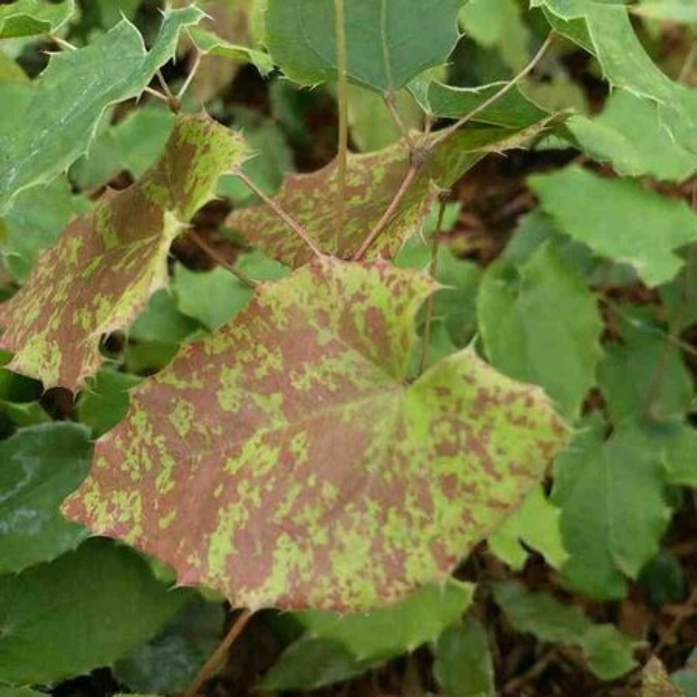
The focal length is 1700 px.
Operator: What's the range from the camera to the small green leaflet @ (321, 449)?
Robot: 25.8cm.
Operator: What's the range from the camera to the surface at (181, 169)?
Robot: 28.6cm.
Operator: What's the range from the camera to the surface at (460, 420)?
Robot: 24.9cm.
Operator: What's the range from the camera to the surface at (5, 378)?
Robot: 33.0cm.
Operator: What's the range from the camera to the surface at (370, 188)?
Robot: 31.1cm.
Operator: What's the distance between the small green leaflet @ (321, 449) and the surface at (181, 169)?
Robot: 5.8cm.
